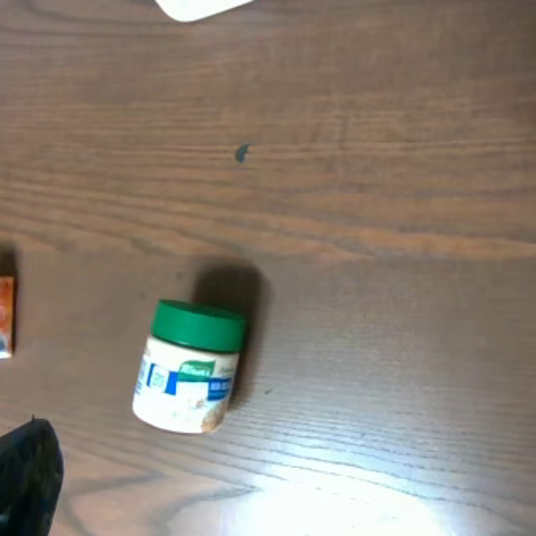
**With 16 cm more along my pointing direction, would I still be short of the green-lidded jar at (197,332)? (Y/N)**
Y

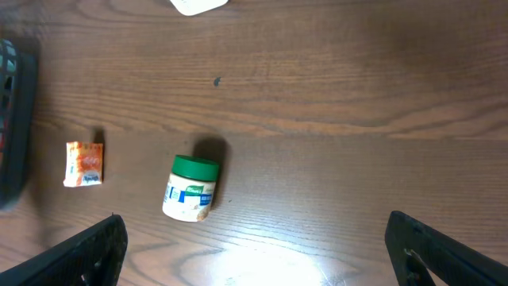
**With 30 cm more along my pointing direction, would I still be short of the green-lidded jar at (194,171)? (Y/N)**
N

